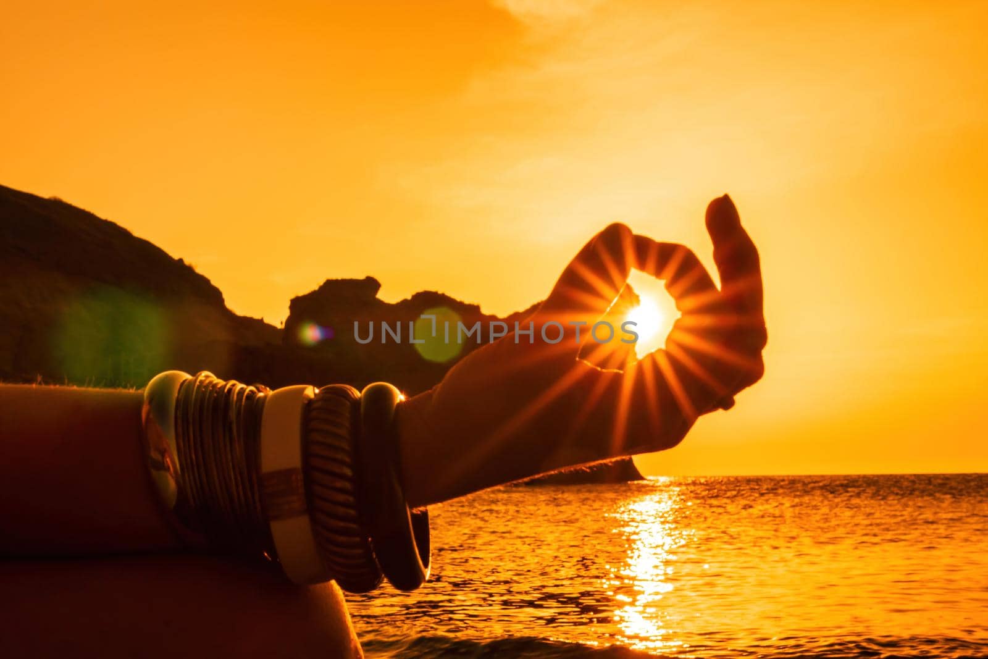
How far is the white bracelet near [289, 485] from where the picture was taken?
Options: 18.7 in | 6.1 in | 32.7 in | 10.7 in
18.7 in
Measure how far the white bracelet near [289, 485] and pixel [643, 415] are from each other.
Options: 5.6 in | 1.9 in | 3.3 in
5.6 in
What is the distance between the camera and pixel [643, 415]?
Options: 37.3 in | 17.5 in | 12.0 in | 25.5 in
17.5 in
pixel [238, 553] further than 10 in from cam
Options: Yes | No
Yes
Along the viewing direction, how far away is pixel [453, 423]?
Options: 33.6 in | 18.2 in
18.2 in
